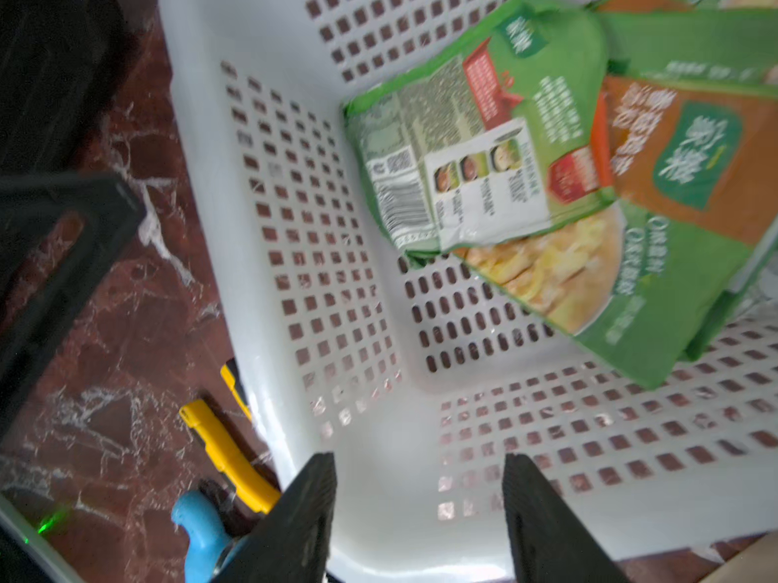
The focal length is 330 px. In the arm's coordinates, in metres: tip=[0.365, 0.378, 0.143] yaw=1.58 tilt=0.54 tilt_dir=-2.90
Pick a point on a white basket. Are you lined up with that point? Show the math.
White basket: pixel (397, 367)
Going straight down, the gripper lands at: (444, 378)
Error right in the picture: about -0.028 m
Error up in the picture: about 0.008 m
Picture right, in the arm's axes = (cos(yaw), sin(yaw)) = (cos(1.58), sin(1.58)) = (-0.009, 1.000)
Picture up, in the arm's axes = (-sin(yaw), cos(yaw)) = (-1.000, -0.009)
Move = error right * picture right + error up * picture up = -0.028 * (-0.009, 1.000) + 0.008 * (-1.000, -0.009) = (-0.008, -0.028) m
Goal = tip + move = (0.365, 0.378) + (-0.008, -0.028) = (0.357, 0.350) m
Length of the move = sqrt((-0.008)^2 + (-0.028)^2) = 0.029 m
Lined up (within 0.02 m)? 0.029 >= 0.02, so no
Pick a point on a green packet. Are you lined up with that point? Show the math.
Green packet: pixel (470, 135)
Going straight down, the gripper lands at: (444, 378)
Error right in the picture: about 0.016 m
Error up in the picture: about 0.137 m
Picture right, in the arm's axes = (cos(yaw), sin(yaw)) = (cos(1.58), sin(1.58)) = (-0.009, 1.000)
Picture up, in the arm's axes = (-sin(yaw), cos(yaw)) = (-1.000, -0.009)
Move = error right * picture right + error up * picture up = 0.016 * (-0.009, 1.000) + 0.137 * (-1.000, -0.009) = (-0.137, 0.015) m
Goal = tip + move = (0.365, 0.378) + (-0.137, 0.015) = (0.228, 0.393) m
Length of the move = sqrt((-0.137)^2 + 0.015^2) = 0.138 m
Lined up (within 0.02 m)? 0.138 >= 0.02, so no
